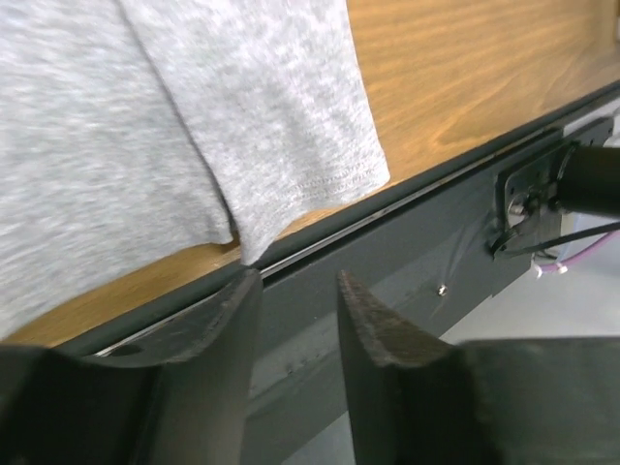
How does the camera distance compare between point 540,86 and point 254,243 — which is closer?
point 254,243

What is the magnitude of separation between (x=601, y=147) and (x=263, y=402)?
1.165ft

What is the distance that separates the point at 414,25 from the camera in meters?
0.22

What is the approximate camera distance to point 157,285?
0.17 metres

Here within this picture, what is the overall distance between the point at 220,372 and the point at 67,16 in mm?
134

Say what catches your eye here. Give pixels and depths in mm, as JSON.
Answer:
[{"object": "black base rail", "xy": [407, 251], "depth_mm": 269}]

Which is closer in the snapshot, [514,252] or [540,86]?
[540,86]

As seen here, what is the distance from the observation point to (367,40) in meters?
0.21

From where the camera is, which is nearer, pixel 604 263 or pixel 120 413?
pixel 120 413

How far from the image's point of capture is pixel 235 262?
0.637 ft

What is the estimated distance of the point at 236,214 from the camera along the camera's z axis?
17.0 centimetres

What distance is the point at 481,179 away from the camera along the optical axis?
0.30 meters

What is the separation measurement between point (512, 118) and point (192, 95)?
0.26 metres

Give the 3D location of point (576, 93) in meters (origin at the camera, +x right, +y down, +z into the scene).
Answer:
(0.250, -0.136, 0.354)

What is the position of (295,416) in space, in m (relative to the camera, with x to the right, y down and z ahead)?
(-0.011, 0.115, 0.244)

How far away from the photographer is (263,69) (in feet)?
0.55

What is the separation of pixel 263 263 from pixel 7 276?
109 millimetres

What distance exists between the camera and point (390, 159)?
23.9 cm
